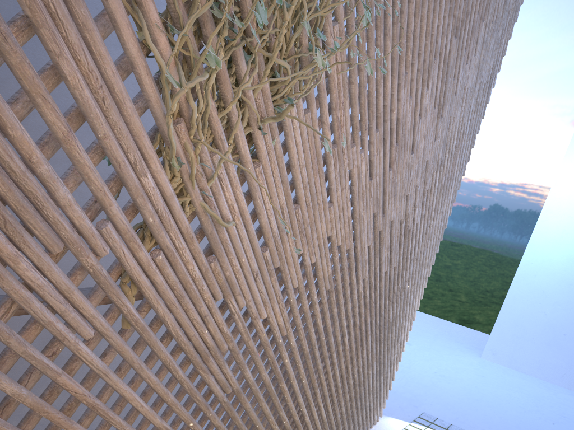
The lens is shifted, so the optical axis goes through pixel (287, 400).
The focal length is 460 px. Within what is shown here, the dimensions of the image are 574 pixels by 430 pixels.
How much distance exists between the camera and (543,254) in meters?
7.68

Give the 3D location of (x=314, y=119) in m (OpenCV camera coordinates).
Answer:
(0.10, -0.97, 1.60)

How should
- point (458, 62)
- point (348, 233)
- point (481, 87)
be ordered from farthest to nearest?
point (481, 87) → point (458, 62) → point (348, 233)

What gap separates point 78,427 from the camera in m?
1.17

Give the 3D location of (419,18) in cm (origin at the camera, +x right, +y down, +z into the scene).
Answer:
(58, -168, 203)

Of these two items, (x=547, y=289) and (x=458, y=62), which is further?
(x=547, y=289)

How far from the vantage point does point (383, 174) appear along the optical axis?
242 cm

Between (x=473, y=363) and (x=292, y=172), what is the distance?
7.28m

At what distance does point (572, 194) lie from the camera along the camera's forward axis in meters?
7.27

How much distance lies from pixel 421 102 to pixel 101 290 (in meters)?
2.24

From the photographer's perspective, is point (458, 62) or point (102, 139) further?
point (458, 62)

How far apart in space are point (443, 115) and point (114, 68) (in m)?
2.65

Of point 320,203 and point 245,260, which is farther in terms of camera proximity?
point 320,203

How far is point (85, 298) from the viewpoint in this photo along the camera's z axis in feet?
3.41

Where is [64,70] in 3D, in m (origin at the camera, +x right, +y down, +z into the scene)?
(-0.39, -0.59, 0.82)

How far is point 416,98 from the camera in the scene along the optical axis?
240 centimetres

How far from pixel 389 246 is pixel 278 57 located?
1.75 m

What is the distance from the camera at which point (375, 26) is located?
5.83ft

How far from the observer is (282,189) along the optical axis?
1573 mm

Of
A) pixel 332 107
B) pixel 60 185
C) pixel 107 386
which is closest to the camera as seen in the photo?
pixel 60 185

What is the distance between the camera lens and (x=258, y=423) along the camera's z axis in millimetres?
2151

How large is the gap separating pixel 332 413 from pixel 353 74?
2196mm

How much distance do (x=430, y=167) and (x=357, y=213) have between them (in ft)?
3.94
